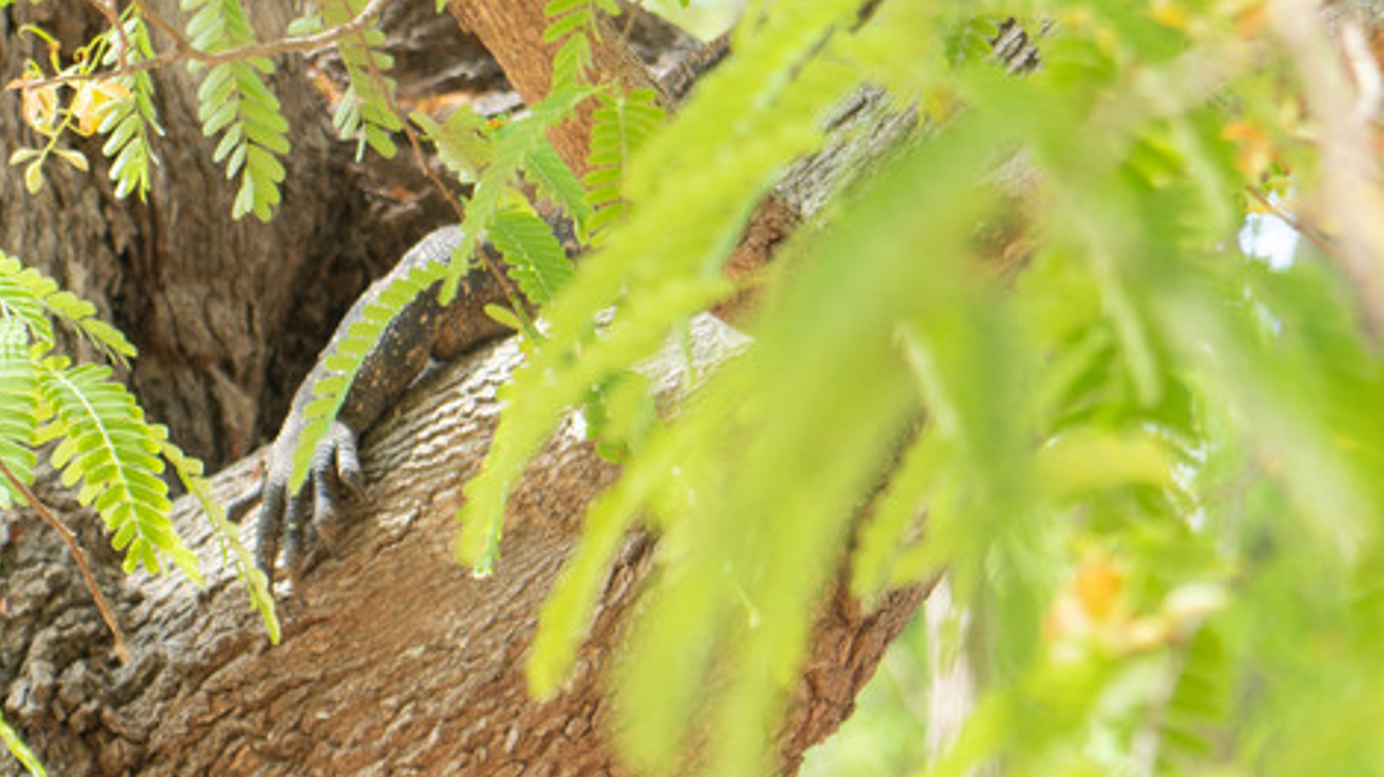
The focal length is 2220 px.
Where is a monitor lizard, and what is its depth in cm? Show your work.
Location: (390, 369)
Edges: (254, 545), (719, 39)
Size in pixels = √((719 - 254)² + (545 - 39)²) = 687 px
True size ≈ 27.3 cm
Depth = focal length · true size / size in pixels = 2220 · 27.3 / 687 = 88.2 cm
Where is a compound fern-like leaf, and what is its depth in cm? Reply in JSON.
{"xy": [234, 83], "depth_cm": 75.3}
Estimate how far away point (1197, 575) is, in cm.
42.7
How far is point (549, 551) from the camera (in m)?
0.797
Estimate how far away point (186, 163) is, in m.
1.024
